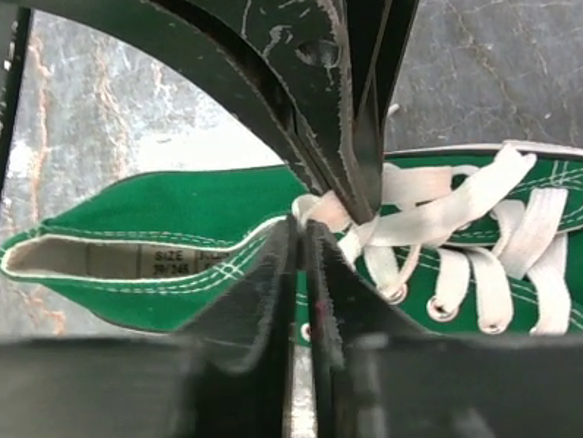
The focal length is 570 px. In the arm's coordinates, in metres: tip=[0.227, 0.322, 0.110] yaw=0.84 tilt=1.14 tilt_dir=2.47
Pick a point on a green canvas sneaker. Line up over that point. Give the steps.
Green canvas sneaker: pixel (511, 238)
Going straight down, the gripper lands at: (333, 273)
Offset right in the picture ≈ 0.062 m
Offset up in the picture ≈ 0.004 m
Picture right, in the arm's axes = (cos(yaw), sin(yaw)) = (cos(0.84), sin(0.84)) = (0.667, 0.745)
Picture up, in the arm's axes = (-sin(yaw), cos(yaw)) = (-0.745, 0.667)
Move = offset right × picture right + offset up × picture up = 0.062 × (0.667, 0.745) + 0.004 × (-0.745, 0.667) = (0.038, 0.049) m
New position = tip + move = (0.227, 0.322) + (0.038, 0.049) = (0.265, 0.371) m
Length of the move = √(0.038² + 0.049²) = 0.062 m
Lined up already (within 0.02 m)? 0.062 ≥ 0.02, so no
